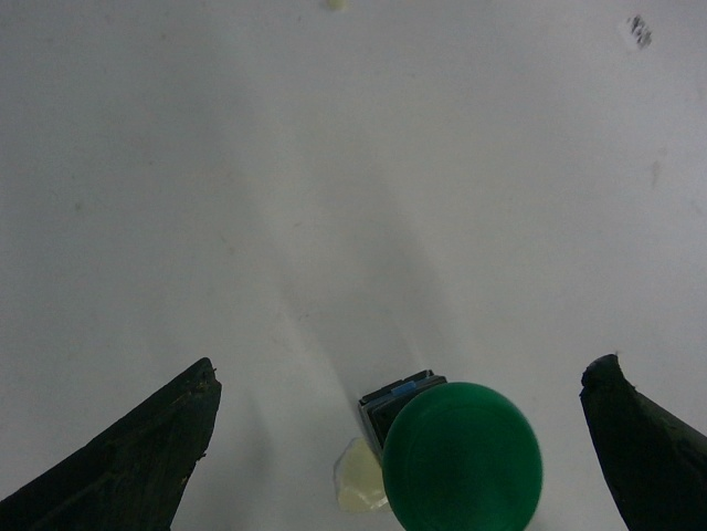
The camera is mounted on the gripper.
- Does the end effector need a leftward or rightward shift to align with the green button?
= right
- Find how much the green button is above or below the end effector axis, per the wrist camera. Give it in mm. Count up as positive.
= -13
